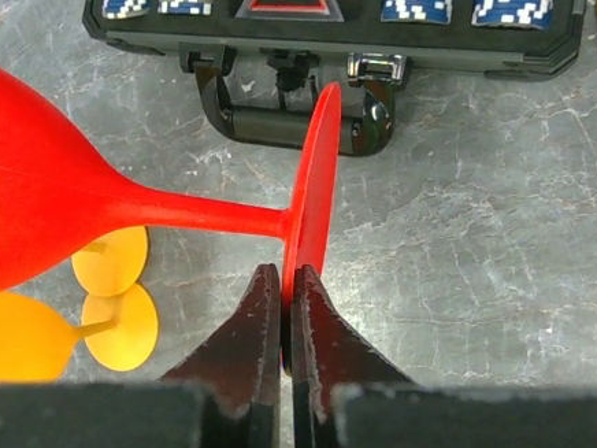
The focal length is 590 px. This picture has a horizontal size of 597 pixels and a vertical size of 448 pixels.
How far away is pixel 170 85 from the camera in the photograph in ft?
1.50

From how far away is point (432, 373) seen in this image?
38.0cm

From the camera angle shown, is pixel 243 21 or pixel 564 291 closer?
pixel 564 291

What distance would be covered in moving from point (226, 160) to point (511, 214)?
203 millimetres

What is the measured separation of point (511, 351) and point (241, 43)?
25.5 cm

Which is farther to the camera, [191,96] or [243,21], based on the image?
[191,96]

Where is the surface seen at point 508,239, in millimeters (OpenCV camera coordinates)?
(129, 9, 363)

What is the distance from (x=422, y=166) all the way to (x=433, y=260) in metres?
0.06

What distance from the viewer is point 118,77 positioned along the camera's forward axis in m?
0.48

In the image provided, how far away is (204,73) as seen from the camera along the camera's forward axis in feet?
1.31

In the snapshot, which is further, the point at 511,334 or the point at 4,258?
the point at 511,334

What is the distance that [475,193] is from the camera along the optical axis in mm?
371

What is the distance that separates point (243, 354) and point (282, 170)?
33.7 centimetres

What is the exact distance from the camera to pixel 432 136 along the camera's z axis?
1.253 ft

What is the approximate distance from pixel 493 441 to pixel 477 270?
1.157 ft

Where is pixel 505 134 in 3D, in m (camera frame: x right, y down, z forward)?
(0.128, -0.055, 0.364)

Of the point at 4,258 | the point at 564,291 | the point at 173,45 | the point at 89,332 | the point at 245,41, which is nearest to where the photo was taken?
the point at 4,258

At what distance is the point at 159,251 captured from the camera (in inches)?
18.11

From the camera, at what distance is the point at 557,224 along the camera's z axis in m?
0.35

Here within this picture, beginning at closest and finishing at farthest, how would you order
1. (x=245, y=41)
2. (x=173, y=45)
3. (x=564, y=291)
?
(x=564, y=291) < (x=245, y=41) < (x=173, y=45)

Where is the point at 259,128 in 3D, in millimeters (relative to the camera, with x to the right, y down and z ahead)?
(-27, -65, 402)

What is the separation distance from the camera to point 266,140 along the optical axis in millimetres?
406
